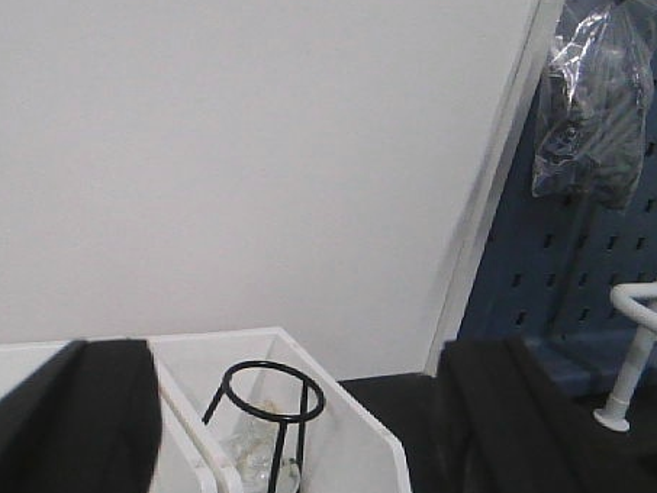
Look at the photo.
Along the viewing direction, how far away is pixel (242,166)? About 0.671 metres
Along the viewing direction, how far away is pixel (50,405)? About 0.100 metres
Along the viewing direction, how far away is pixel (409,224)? About 0.824 metres
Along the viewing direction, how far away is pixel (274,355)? About 0.672 metres
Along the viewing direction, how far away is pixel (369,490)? About 0.565 metres
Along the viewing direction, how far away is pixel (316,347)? About 0.820 metres
